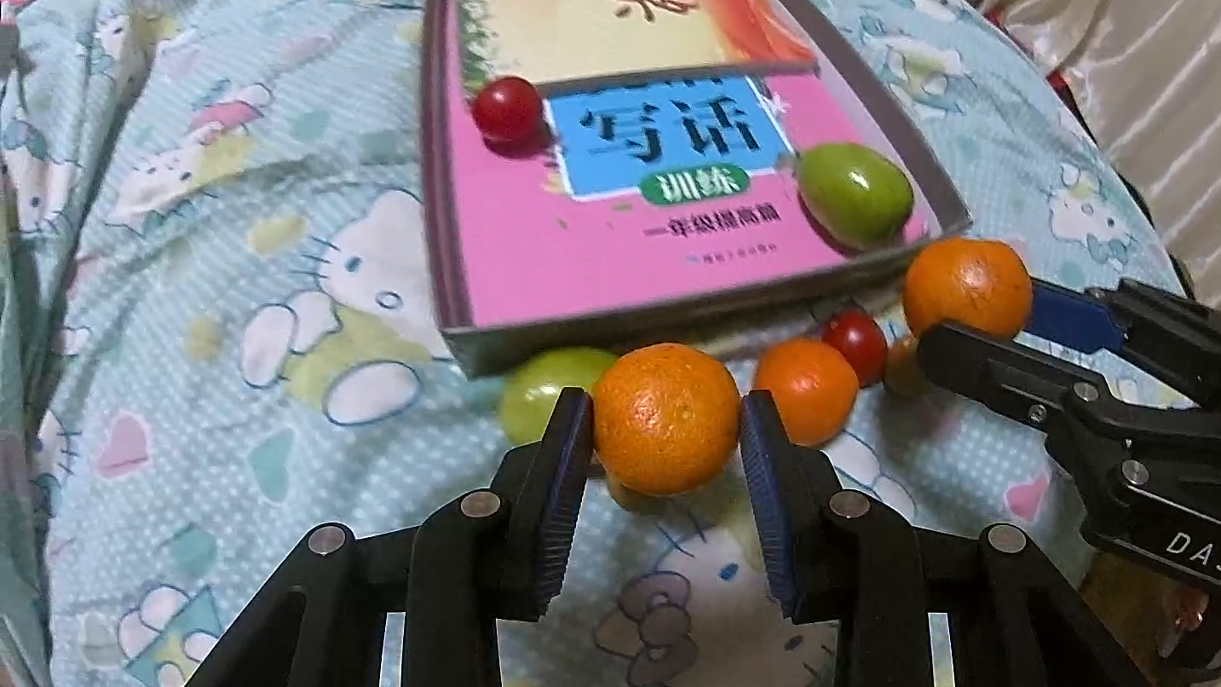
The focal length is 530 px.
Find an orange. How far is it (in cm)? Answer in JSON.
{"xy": [665, 403], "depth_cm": 11.5}
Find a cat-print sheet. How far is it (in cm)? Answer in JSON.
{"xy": [229, 369], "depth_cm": 14.7}
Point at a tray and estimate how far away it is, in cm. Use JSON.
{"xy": [579, 242], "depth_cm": 20.6}
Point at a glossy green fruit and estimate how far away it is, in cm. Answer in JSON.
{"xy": [854, 192], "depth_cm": 20.4}
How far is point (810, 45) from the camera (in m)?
0.296
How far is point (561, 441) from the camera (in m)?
0.097
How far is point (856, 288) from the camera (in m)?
0.218
